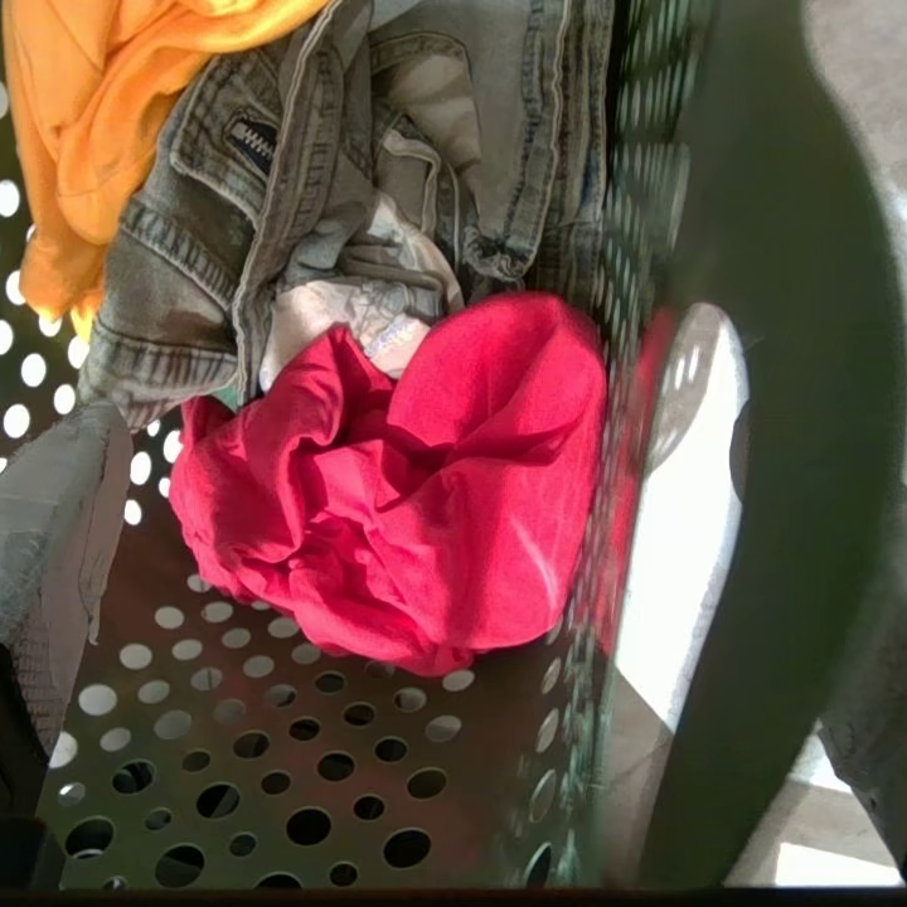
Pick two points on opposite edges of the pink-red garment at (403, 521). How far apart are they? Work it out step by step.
True span ≈ 13.5 cm
Edges: (374, 367), (432, 674)
Span in the image = √((432 - 374)² + (674 - 367)²) = 312 px
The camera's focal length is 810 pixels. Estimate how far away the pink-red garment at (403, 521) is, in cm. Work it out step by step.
Depth = focal length · true span / span in the image = 810 · 13.5 / 312 = 35.0 cm
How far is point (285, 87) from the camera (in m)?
0.318
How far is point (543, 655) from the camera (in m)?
0.347
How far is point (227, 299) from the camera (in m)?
0.351
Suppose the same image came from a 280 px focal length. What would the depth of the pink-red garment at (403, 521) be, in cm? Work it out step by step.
Depth = focal length · true span / span in the image = 280 · 13.5 / 312 = 12.1 cm
